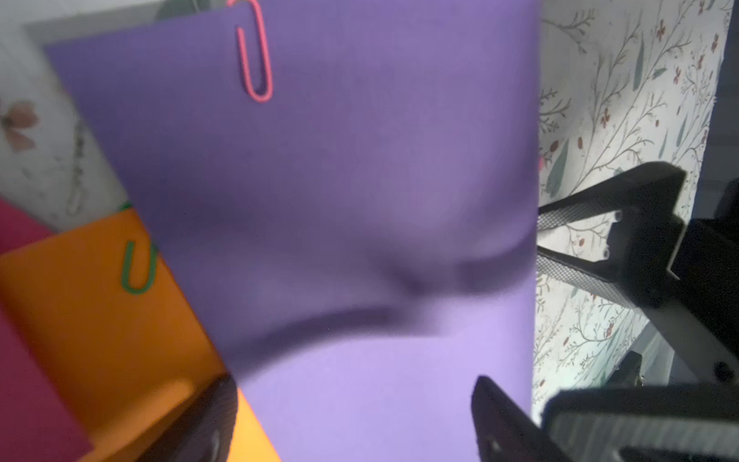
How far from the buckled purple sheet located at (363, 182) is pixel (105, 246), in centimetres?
6.9 centimetres.
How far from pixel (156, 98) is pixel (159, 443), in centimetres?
7.3 centimetres.
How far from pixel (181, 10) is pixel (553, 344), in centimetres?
28.4 centimetres.
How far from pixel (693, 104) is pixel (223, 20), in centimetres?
42.7 centimetres.
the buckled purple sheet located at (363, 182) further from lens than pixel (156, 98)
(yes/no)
Yes.
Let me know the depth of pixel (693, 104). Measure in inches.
12.3 inches.
